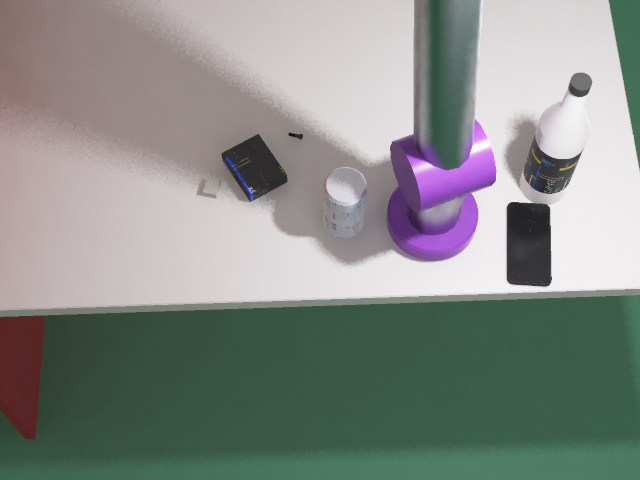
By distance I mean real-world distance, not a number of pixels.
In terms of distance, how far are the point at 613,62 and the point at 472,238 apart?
429 millimetres

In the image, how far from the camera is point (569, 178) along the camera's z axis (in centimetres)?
175.7

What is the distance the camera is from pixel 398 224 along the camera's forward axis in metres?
1.763

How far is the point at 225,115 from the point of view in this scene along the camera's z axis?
1891 millimetres

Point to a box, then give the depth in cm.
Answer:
[254, 167], 181.8 cm

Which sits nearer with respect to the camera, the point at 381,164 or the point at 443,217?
the point at 443,217

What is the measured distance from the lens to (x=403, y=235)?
1754mm

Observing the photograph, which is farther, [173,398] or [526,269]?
[173,398]

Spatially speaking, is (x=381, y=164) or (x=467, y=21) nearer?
(x=467, y=21)

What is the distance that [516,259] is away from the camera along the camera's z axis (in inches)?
69.51

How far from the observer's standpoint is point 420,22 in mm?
1375

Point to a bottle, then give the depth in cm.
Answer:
(557, 144), 164.9 cm

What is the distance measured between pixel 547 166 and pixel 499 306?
31.93 inches

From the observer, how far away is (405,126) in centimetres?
188.1

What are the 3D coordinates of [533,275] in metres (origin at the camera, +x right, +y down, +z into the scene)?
(0.333, 0.055, 1.754)

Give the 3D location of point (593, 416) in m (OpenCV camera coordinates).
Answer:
(0.576, 0.371, 2.368)

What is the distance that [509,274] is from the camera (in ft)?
5.756

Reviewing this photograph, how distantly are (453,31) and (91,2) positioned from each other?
2.836 feet

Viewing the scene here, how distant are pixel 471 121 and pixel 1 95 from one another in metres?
0.842
